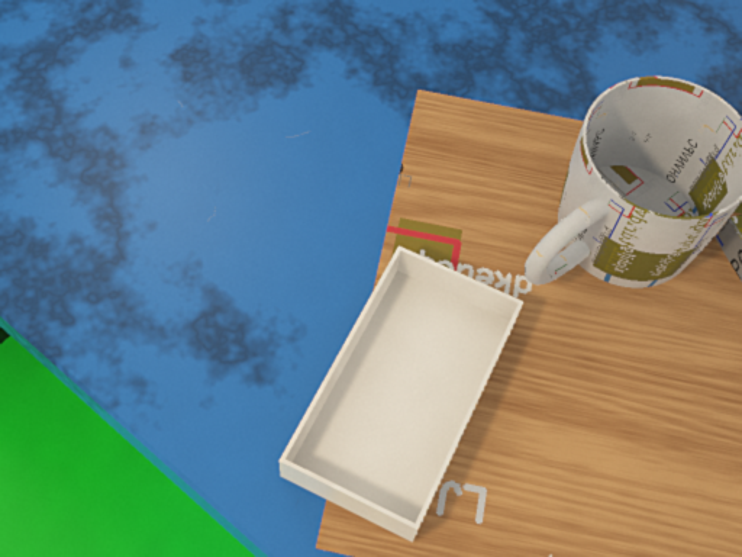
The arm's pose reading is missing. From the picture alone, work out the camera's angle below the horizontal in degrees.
Around 61 degrees.
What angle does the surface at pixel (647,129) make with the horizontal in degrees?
Around 87 degrees.
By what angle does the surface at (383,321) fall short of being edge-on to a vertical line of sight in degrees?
Around 90 degrees.
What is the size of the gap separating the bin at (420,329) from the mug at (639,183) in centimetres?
Around 1.0 centimetres.
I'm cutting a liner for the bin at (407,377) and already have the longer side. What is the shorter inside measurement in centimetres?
Around 6.2 centimetres.
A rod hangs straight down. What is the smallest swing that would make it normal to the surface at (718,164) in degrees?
Around 87 degrees.
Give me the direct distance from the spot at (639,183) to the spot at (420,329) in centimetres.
Around 14.8 centimetres.
